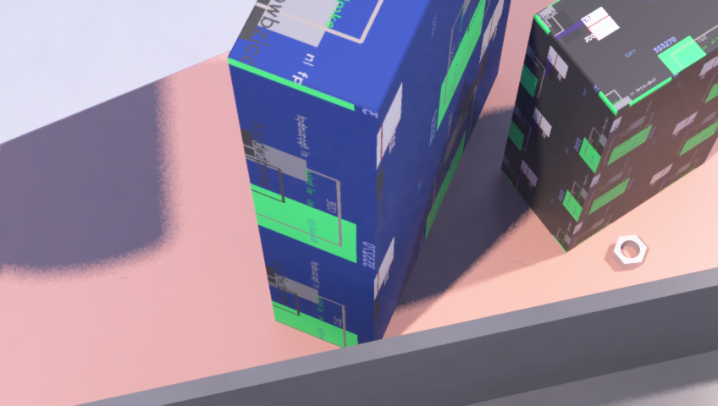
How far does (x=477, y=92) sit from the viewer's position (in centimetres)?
74.7

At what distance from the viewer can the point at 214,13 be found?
1891mm

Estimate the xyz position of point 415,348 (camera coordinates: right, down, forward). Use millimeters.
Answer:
(25, 65, 619)

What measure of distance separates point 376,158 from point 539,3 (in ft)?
1.149

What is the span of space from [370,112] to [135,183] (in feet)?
1.089

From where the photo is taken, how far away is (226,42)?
1.873m

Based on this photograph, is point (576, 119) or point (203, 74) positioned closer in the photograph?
point (576, 119)

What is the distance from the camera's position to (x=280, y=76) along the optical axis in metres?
0.483

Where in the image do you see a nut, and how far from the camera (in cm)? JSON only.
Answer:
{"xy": [631, 243], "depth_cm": 76.3}

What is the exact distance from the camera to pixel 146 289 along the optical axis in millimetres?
758

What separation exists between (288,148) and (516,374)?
21.8cm

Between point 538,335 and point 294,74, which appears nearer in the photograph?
point 294,74

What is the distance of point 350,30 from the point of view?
490 millimetres

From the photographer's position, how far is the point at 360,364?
0.620 meters

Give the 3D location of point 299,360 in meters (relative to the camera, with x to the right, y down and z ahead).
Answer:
(-0.027, 0.070, 0.617)

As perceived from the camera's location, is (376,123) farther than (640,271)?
No

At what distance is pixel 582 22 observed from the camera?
62.9 cm

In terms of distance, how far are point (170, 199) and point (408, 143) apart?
0.243 metres
